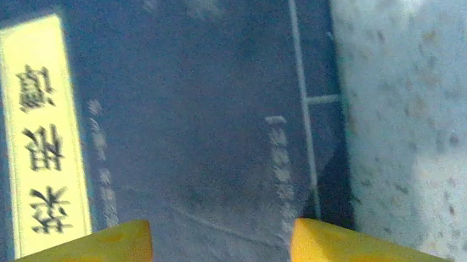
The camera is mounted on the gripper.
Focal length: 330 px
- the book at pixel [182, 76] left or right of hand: left
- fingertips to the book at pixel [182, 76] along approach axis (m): 0.029
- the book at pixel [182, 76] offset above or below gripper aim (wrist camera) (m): up by 0.037
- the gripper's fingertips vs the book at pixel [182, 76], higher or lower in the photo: lower
